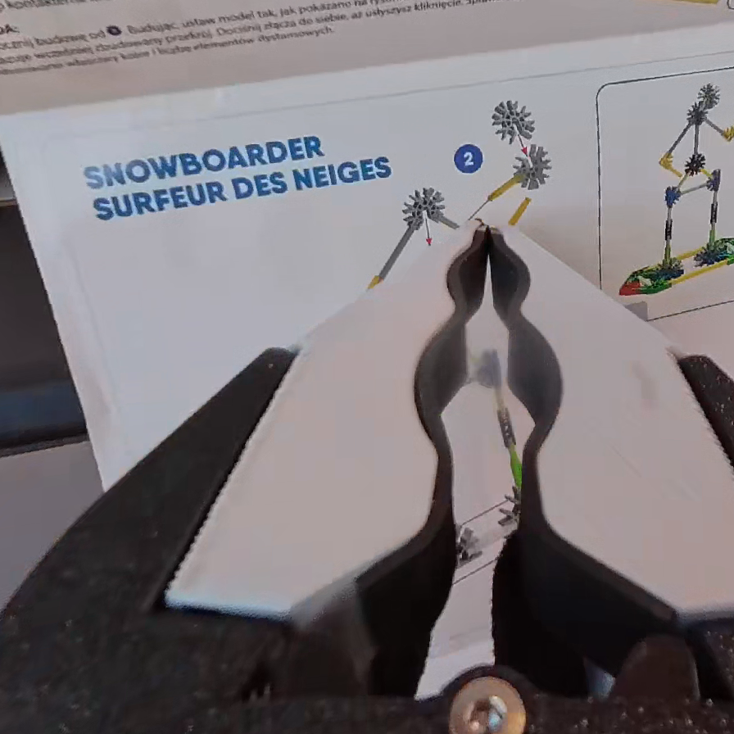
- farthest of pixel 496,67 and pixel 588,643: pixel 496,67
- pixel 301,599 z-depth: 7.0 centimeters
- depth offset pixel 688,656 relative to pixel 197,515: -2.2 centimeters
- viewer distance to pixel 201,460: 8.6 centimeters
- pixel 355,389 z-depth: 9.3 centimeters
